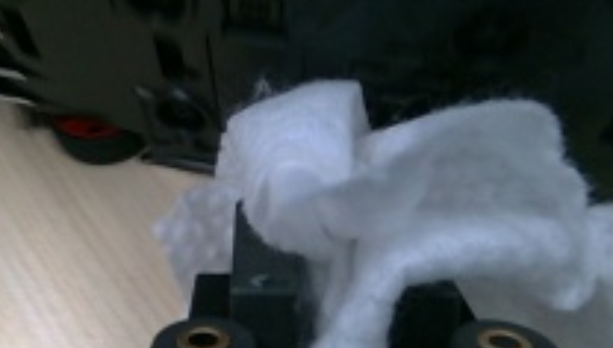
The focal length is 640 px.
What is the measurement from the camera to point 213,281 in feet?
0.27

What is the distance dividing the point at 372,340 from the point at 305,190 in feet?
0.07

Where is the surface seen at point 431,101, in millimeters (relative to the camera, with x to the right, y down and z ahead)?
(15, -9, 82)

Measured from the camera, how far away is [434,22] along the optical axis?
88mm

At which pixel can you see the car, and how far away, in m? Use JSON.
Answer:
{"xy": [452, 28], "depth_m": 0.089}

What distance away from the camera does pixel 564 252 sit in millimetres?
82

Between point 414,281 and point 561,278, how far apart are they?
0.064 feet

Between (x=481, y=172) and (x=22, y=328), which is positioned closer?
(x=481, y=172)

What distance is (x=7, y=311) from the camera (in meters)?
0.11

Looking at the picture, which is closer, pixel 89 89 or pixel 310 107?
pixel 310 107

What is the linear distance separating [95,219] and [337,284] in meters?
0.06

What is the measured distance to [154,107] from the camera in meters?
0.10

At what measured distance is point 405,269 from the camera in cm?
8.0

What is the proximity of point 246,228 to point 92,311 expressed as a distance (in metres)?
0.04

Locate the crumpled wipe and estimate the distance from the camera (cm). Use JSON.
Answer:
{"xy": [425, 222], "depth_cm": 8.2}

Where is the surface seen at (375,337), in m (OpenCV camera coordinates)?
(0.008, 0.020, 0.078)

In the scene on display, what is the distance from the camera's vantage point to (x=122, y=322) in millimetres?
110

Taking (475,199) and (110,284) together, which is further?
(110,284)

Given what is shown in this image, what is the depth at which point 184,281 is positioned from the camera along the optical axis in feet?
0.35
